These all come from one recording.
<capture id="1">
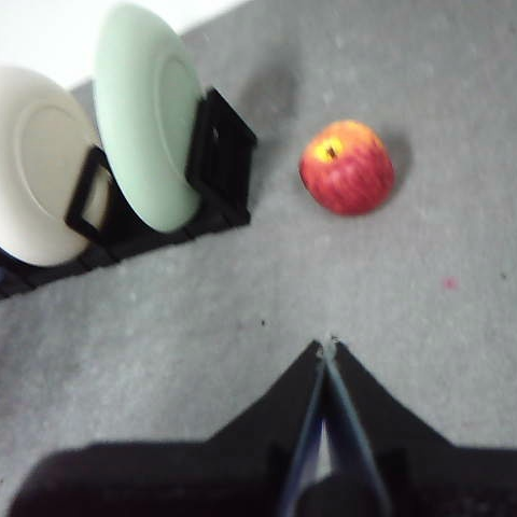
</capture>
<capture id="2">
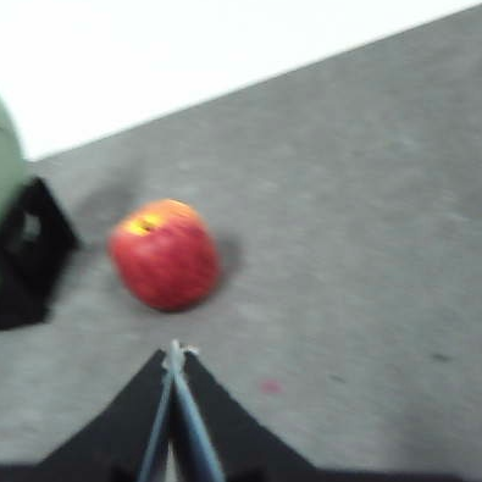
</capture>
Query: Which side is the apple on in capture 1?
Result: right
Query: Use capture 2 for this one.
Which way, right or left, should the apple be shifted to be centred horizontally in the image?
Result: right
